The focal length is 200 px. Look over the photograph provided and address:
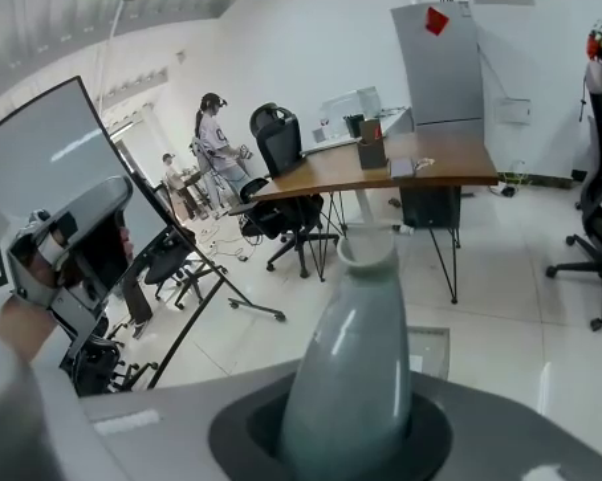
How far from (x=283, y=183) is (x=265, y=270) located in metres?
1.003

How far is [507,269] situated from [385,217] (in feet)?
3.391

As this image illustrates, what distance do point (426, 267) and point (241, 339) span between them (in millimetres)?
1323

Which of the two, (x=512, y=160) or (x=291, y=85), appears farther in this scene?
(x=291, y=85)

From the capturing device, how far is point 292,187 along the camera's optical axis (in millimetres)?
857

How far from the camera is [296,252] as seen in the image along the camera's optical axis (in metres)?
1.800

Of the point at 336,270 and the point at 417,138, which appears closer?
the point at 417,138

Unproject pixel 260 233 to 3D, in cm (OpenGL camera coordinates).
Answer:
(-29.0, 4.8, -144.7)

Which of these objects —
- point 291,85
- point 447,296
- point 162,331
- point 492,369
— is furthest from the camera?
point 291,85

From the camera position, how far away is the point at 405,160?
600 millimetres

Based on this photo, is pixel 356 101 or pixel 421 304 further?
pixel 356 101

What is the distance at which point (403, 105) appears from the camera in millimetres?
1601

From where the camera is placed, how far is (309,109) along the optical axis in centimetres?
215.2

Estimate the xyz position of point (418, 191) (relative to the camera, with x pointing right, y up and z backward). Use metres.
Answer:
(0.786, 0.351, -1.201)

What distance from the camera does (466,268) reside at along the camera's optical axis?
934mm

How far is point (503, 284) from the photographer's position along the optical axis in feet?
2.432

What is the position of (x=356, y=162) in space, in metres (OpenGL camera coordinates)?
(0.224, 0.335, -0.801)

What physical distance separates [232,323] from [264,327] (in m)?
0.321

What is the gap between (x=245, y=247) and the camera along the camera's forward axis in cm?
227.8

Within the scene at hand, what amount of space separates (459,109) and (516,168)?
35.03 inches

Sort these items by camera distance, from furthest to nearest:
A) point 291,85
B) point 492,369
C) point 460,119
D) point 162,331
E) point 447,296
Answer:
point 291,85, point 162,331, point 460,119, point 447,296, point 492,369

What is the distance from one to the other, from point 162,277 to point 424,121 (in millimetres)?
2407

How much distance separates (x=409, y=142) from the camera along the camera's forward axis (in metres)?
0.778
